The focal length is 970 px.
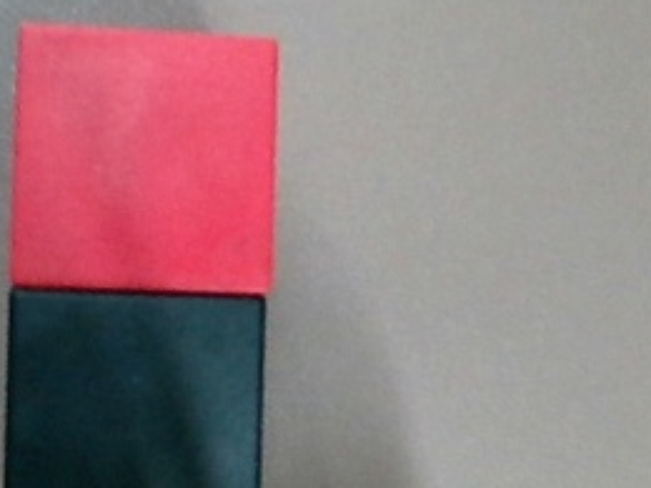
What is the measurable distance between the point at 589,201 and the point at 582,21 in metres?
0.033

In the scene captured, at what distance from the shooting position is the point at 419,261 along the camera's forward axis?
17.4 centimetres

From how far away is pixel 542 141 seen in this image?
0.182 m

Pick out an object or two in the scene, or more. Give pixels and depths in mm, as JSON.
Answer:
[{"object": "black cube", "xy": [133, 419], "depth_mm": 120}, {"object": "red cube", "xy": [148, 156], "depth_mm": 123}]

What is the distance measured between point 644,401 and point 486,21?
2.94 inches

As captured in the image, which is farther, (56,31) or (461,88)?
(461,88)

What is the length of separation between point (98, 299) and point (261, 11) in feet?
0.234

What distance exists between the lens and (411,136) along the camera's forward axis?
175 mm

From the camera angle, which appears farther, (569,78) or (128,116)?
(569,78)

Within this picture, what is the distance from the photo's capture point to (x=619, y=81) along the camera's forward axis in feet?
0.611

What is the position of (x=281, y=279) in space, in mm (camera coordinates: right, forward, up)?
(-8, 167, -6)

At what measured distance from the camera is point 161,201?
123 mm

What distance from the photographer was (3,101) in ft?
0.518

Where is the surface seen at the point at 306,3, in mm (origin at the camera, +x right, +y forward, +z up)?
(-4, 173, 42)

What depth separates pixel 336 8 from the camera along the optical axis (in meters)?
0.174

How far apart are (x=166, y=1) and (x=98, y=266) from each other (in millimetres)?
64

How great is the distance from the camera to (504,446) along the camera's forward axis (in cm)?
17.5
